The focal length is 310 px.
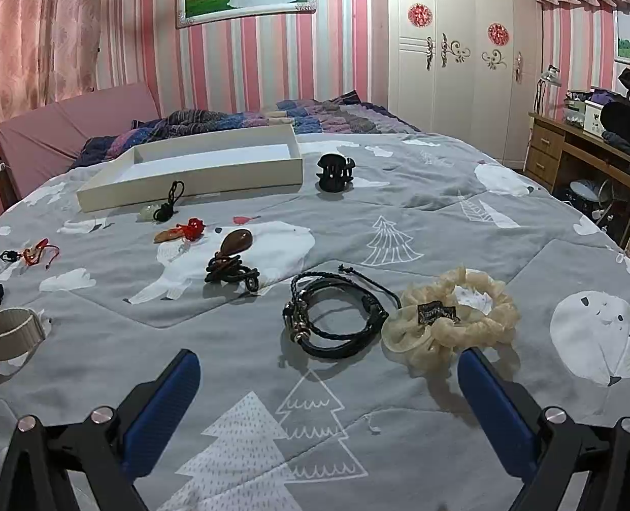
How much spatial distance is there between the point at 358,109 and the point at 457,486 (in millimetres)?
2497

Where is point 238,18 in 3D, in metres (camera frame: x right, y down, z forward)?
(-0.748, -2.238, 2.263)

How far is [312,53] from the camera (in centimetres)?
253.0

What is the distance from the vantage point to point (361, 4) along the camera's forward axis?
7.361ft

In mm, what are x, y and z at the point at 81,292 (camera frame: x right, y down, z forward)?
(-207, 32, 219)

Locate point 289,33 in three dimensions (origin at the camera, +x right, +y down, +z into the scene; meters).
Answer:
(-0.260, -2.091, 2.402)

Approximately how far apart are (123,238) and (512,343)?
0.366m

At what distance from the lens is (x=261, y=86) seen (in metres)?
2.683

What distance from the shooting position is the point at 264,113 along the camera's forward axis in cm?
224.3

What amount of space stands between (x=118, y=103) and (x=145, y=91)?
0.606m

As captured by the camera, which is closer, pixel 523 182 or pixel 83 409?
pixel 83 409

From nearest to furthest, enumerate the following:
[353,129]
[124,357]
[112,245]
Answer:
[124,357] < [112,245] < [353,129]

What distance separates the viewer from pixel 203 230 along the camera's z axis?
29.7 centimetres

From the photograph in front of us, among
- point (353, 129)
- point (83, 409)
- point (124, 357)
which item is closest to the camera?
point (83, 409)

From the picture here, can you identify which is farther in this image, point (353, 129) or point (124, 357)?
point (353, 129)

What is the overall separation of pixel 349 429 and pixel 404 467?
34mm

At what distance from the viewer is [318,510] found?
0.099 meters

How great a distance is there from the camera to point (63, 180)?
0.521m

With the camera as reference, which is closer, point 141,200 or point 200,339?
point 200,339

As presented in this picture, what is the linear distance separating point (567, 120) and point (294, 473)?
278.0 centimetres

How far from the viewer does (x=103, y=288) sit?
0.733 ft

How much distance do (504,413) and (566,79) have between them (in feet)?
10.408

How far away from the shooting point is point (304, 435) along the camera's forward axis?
5.19 inches
